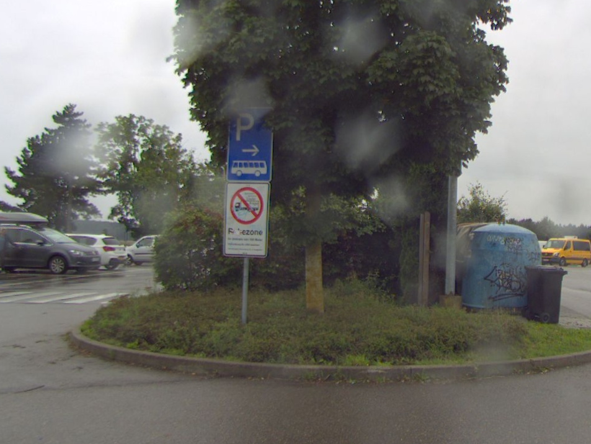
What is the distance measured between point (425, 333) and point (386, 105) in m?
2.62

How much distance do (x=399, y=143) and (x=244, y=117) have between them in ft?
6.72

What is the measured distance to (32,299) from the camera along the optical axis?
13003 mm

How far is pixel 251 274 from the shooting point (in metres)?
12.2

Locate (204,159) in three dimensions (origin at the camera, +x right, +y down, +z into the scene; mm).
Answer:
(-1104, -741, 7897)

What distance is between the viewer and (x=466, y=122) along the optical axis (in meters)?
7.03

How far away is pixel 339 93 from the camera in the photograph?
7577 millimetres

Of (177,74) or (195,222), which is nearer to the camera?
(177,74)

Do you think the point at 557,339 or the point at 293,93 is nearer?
the point at 293,93

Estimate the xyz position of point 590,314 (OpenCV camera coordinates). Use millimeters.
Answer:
(5647, 1704, 11033)

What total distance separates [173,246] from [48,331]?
339 centimetres

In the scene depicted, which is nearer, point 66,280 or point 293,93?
point 293,93

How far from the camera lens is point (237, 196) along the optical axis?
7.84 meters

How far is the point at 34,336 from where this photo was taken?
28.4 feet

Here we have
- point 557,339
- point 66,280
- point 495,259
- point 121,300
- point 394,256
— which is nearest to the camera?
point 557,339

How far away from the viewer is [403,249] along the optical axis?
38.5 ft

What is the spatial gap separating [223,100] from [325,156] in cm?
139

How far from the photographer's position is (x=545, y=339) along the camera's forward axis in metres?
7.85

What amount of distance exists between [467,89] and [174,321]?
14.4ft

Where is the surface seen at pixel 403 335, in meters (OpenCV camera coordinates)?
(1.22, 1.24, 6.80)

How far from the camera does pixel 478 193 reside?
16847 mm

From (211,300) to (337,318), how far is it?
2.51m

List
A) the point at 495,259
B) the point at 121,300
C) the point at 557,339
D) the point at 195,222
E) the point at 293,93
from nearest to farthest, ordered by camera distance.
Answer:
1. the point at 293,93
2. the point at 557,339
3. the point at 121,300
4. the point at 495,259
5. the point at 195,222
